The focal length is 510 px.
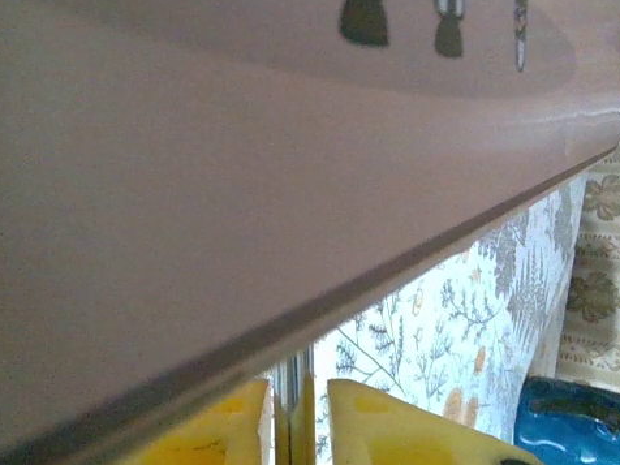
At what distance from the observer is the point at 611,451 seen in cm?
41.2

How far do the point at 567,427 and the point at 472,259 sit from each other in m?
0.210

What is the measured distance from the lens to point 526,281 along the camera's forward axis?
17.98 inches

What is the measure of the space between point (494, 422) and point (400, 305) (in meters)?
0.227

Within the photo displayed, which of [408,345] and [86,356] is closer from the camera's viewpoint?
[86,356]

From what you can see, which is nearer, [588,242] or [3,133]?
[3,133]

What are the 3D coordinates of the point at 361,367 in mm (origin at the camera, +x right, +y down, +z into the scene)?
(22, 58, 222)

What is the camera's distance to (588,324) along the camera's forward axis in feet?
2.141

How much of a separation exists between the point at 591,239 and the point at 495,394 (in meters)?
0.376

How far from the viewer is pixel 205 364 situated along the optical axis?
5.9cm

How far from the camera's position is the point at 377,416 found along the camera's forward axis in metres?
0.075

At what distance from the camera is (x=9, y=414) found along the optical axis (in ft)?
0.142

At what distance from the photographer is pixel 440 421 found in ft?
0.243

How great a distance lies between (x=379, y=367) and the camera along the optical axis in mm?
236

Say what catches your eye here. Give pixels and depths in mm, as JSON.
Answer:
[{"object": "pink tin", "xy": [193, 164], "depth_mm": 56}]

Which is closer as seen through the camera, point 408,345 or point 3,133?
point 3,133

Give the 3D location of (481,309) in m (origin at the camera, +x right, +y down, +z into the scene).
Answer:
(0.115, 0.052, 0.353)
